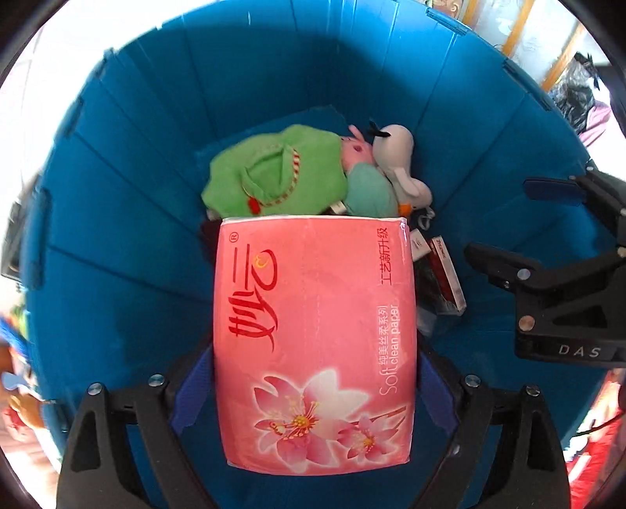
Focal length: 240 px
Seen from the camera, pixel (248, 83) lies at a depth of 28.1 centimetres.
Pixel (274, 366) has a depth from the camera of 8.8 centimetres.
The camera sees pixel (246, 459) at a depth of 7.8 centimetres.
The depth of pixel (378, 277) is 9.4 centimetres.
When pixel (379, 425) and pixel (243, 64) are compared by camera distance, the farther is pixel (243, 64).
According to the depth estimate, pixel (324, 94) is 34.5 centimetres from the camera.
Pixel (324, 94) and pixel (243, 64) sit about 15.6 centimetres from each other.
